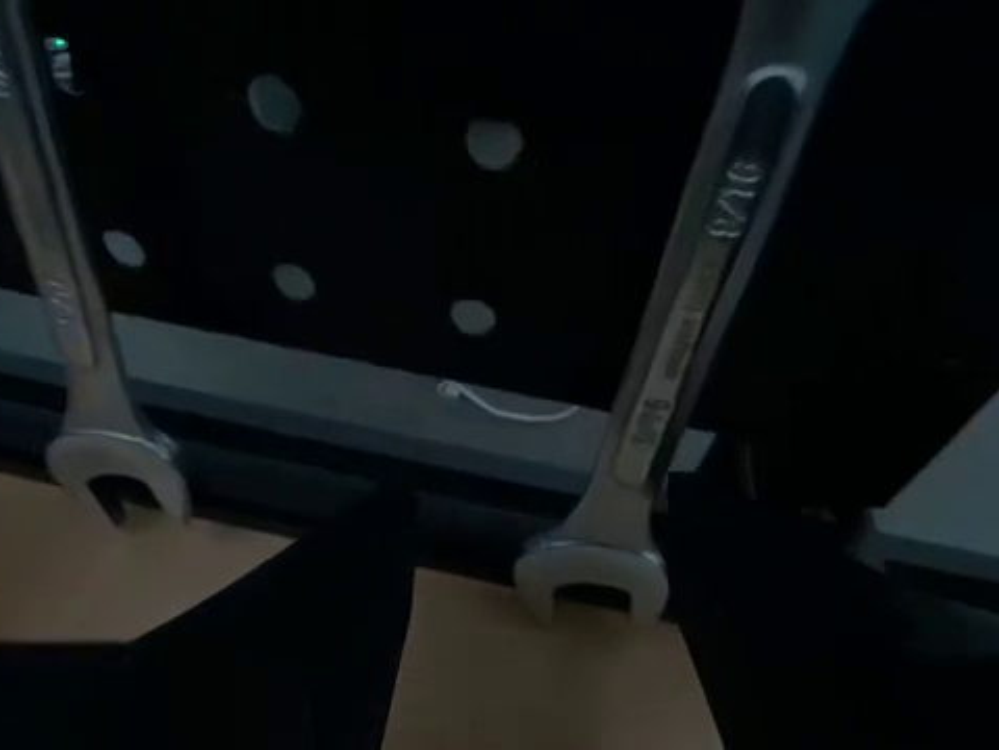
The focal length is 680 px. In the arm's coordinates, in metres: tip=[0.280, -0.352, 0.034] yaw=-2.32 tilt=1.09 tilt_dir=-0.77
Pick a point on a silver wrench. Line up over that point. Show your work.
Silver wrench: at (793, 32)
Spot straight below the gripper: (521, 565)
Gap right in the picture ≈ 0.020 m
Gap up in the picture ≈ 0.016 m
Picture right, in the arm's axes = (cos(yaw), sin(yaw)) = (cos(-2.32), sin(-2.32)) = (-0.681, -0.732)
Picture up, in the arm's axes = (-sin(yaw), cos(yaw)) = (0.732, -0.681)
Move = gap right × picture right + gap up × picture up = 0.020 × (-0.681, -0.732) + 0.016 × (0.732, -0.681) = (-0.002, -0.026) m
New position = tip + move = (0.280, -0.352) + (-0.002, -0.026) = (0.278, -0.378) m
Length of the move = √((-0.002)² + (-0.026)²) = 0.026 m
Lined up before moving (within 0.02 m)? 0.026 ≥ 0.02, so no
